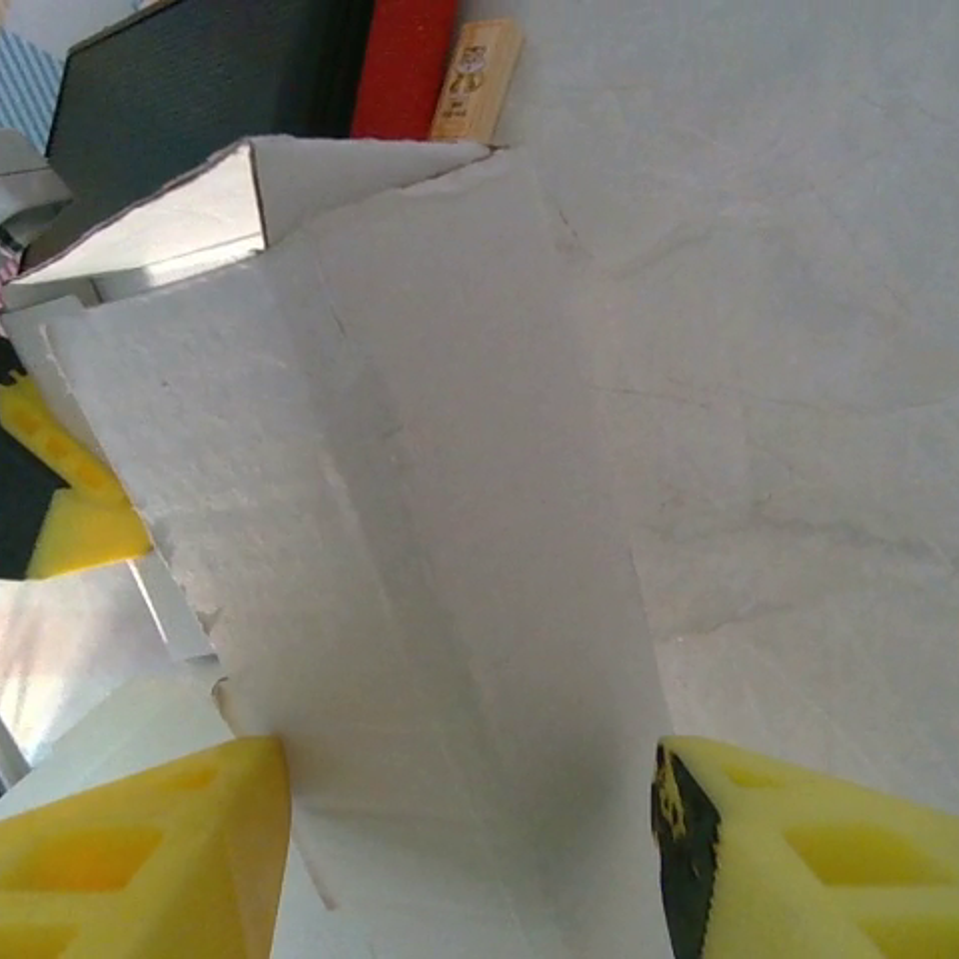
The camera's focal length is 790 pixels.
1. Does a forward translation of 67 centimeters leave the gripper's fingertips short of the point level with the red cylinder?
nope
2. So, is the red cylinder currently left of my fingers?
yep
3. In the camera frame, which vertical direction should the end effector take to move toward the red cylinder: up or down?
up
4. To increase the distance from the small tan block at [480, 54], which vertical direction in the image should the gripper take?
down
